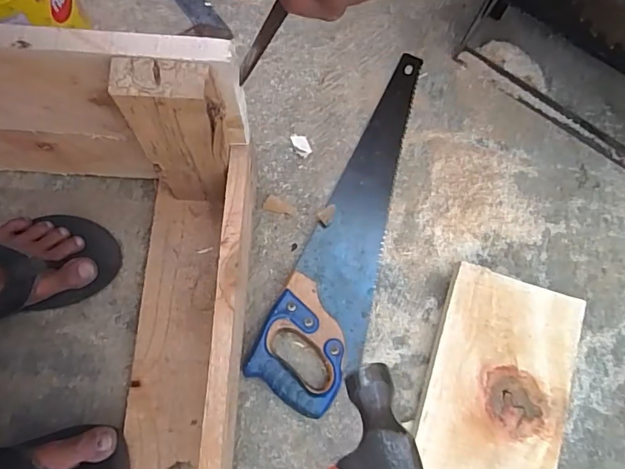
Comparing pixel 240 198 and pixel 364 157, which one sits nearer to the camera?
pixel 240 198

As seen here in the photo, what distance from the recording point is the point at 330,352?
54.4cm

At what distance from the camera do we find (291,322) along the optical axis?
0.55m

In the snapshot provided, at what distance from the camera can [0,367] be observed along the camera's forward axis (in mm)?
544

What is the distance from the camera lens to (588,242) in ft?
2.05

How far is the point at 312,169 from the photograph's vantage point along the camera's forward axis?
2.068ft

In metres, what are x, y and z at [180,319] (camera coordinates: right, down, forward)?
(-0.149, 0.096, 0.542)

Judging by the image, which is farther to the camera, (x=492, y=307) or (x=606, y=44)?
(x=606, y=44)

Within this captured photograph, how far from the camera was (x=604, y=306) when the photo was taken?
60.2 cm

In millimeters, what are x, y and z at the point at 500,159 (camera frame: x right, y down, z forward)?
(249, -99, 650)

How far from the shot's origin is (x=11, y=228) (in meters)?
0.56

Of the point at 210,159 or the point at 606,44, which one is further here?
the point at 606,44

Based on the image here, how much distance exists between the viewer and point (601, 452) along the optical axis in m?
0.55

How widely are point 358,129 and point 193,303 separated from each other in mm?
315

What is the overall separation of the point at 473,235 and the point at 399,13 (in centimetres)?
35.0

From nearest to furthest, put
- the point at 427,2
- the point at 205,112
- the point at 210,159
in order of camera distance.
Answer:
the point at 205,112
the point at 210,159
the point at 427,2

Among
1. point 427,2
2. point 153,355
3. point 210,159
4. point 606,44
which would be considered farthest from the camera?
point 427,2

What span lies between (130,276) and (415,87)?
1.502 feet

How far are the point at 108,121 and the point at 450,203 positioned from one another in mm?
414

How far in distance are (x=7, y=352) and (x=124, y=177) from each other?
0.797 ft

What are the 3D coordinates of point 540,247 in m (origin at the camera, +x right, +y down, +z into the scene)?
(0.286, 0.016, 0.618)

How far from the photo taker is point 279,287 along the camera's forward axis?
0.59 m

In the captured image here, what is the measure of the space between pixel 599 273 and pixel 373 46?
1.395 feet
